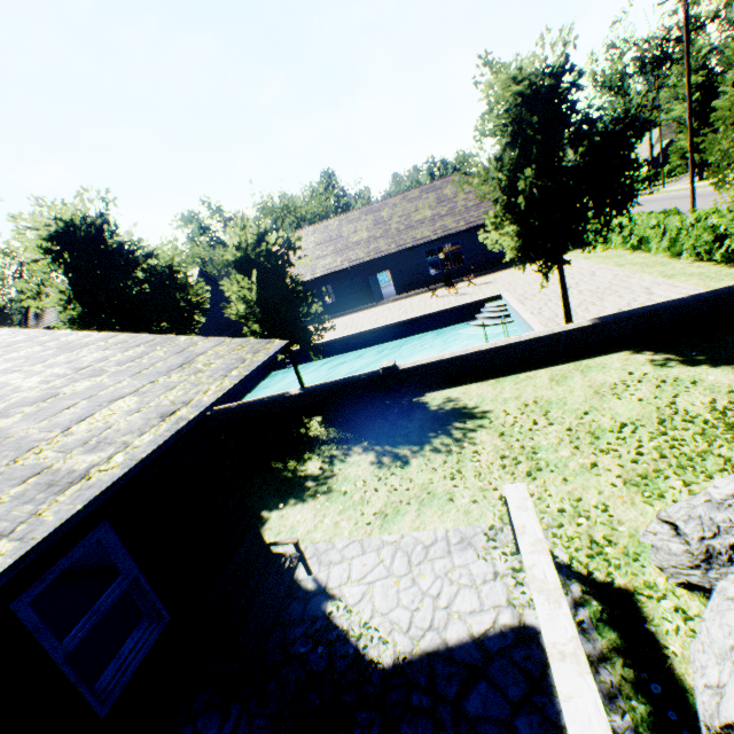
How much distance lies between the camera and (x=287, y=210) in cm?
6247

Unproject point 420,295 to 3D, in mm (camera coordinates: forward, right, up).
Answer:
(27391, 3980, 5350)

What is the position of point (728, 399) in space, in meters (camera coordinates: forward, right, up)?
(6.64, 6.54, -0.59)

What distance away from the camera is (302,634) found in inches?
194

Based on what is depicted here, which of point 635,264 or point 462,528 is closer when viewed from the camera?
point 462,528

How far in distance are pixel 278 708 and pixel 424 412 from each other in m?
6.74

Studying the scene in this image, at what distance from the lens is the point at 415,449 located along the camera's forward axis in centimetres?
831

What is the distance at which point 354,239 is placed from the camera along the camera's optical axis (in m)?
31.5

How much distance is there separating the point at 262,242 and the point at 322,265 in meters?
19.8

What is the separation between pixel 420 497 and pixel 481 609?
92.8 inches

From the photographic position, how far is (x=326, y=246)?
32406 millimetres

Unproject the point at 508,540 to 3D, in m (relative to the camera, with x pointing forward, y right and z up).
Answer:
(5.32, 2.05, -2.52)

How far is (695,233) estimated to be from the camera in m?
14.1

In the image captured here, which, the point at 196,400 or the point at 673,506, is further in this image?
the point at 673,506

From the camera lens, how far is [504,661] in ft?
13.0

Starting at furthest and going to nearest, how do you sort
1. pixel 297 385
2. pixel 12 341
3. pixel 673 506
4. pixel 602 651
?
pixel 297 385 > pixel 12 341 > pixel 673 506 > pixel 602 651

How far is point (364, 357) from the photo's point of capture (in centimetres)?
2233

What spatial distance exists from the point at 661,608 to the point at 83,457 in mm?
5862

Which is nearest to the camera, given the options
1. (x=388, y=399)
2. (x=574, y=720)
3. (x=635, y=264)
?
(x=574, y=720)

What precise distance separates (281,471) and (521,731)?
6897mm

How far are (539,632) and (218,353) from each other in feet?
17.5

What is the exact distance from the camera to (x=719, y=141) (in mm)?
9070

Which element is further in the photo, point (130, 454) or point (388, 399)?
point (388, 399)
